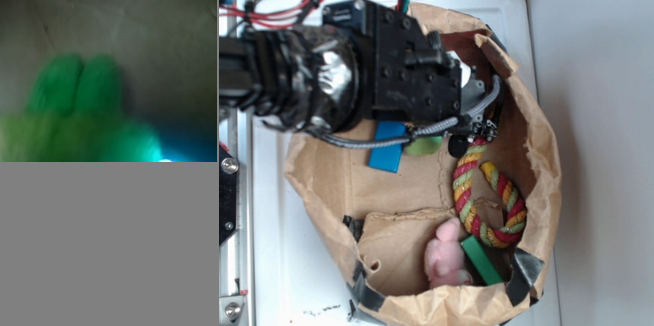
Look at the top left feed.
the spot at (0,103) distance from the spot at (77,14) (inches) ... 1.6
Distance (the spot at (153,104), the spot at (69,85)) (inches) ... 1.2
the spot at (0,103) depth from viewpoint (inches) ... 3.0
